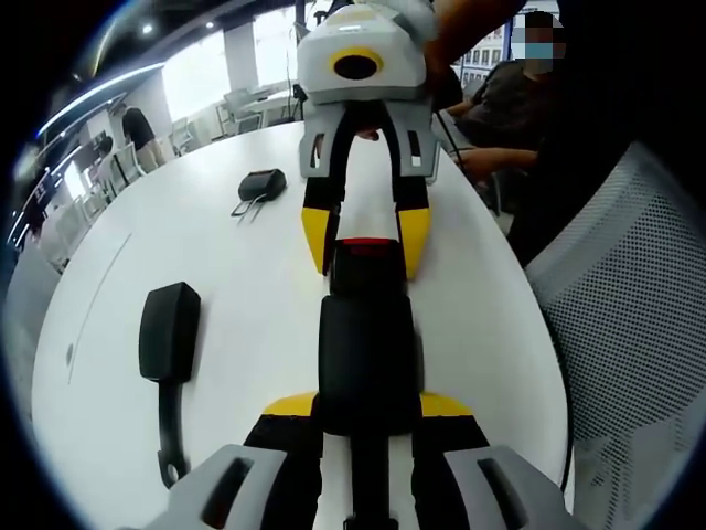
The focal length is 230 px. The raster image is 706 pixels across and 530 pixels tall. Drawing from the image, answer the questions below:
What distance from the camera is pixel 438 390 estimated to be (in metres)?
0.12

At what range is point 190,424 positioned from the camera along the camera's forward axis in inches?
4.12

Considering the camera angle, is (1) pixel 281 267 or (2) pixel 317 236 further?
(1) pixel 281 267

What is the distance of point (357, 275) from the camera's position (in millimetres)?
149

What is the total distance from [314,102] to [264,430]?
0.622 feet

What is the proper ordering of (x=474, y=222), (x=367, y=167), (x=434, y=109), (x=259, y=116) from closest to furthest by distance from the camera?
(x=434, y=109), (x=474, y=222), (x=367, y=167), (x=259, y=116)

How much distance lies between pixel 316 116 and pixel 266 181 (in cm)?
12.7

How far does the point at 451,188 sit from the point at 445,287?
0.521 ft

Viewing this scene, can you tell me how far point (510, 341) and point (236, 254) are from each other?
0.801 feet

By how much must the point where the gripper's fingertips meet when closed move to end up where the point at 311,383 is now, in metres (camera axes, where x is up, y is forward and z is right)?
(-0.003, 0.014, -0.035)

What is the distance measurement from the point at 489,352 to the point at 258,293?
0.17m

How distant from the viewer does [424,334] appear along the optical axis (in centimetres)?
14.8

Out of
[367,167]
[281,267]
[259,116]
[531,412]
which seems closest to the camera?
[531,412]

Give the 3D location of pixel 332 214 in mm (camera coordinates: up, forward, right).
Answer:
(47, 157, -21)

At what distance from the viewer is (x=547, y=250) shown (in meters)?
0.16

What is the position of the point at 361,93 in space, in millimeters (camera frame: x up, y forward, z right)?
(122, 114, -1)

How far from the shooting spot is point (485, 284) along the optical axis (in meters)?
0.17

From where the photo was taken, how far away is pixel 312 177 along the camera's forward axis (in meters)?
0.15

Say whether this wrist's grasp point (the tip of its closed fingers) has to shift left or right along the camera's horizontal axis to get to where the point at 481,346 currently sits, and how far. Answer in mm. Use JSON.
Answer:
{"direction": "right", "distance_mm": 77}

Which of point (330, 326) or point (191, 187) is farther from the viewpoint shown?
point (191, 187)

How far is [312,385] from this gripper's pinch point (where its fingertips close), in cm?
3.6

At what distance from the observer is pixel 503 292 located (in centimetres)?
16.5

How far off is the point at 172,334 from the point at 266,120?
6.866ft

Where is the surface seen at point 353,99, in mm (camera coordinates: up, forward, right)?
(124, 124, -7)

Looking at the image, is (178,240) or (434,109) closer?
(434,109)

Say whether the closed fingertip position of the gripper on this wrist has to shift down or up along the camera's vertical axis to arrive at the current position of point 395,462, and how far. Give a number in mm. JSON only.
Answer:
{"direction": "down", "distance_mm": 39}

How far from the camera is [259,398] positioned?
12.2 cm
